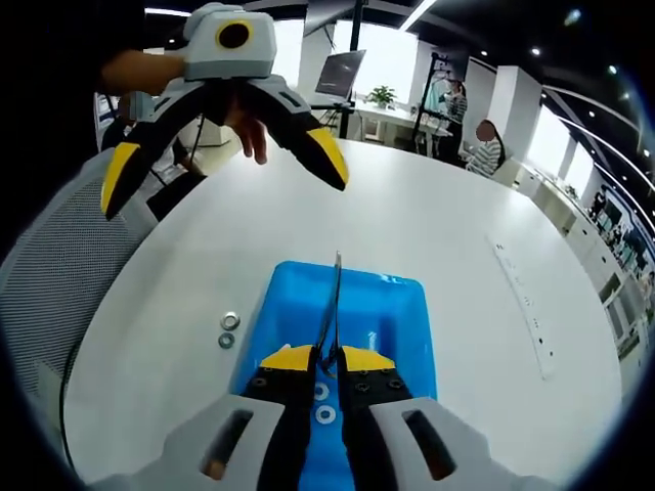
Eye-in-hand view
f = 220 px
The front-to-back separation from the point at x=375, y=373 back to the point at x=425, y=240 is 0.224 m.
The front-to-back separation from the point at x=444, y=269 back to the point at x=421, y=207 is 0.117 m.
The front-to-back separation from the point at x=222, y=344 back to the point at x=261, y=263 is 0.076 m.
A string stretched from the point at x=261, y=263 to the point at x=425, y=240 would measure 0.233 m.
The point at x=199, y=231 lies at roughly 0.265 m from the camera.
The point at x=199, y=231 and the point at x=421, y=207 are 0.379 m apart.
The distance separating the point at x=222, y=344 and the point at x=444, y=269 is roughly 0.276 m.
